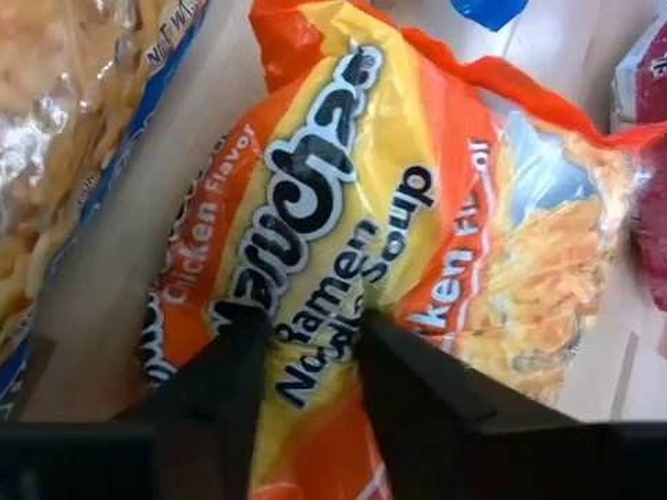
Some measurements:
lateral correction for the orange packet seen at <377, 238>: right
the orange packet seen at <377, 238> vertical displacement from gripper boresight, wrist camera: 2.9 cm up
